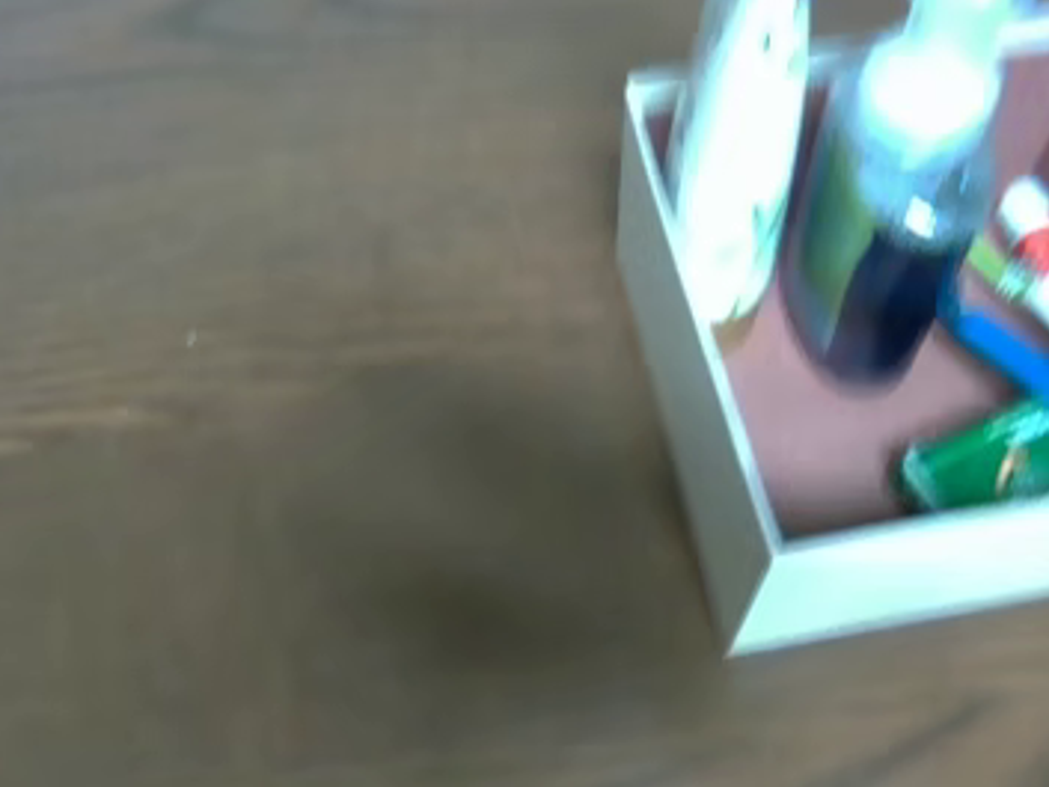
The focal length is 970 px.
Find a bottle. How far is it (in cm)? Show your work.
Position in the image: (895, 218)
Endpoints: (816, 154), (989, 197)
Span in pixels = √((989 − 816)² + (197 − 154)²) = 178 px
True span ≈ 5.6 cm
Distance from the camera = focal length × true span ÷ span in pixels = 970 × 5.6 ÷ 178 = 30.5 cm
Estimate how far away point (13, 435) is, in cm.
40.8
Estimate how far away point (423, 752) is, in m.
0.341
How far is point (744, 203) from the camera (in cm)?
32.2
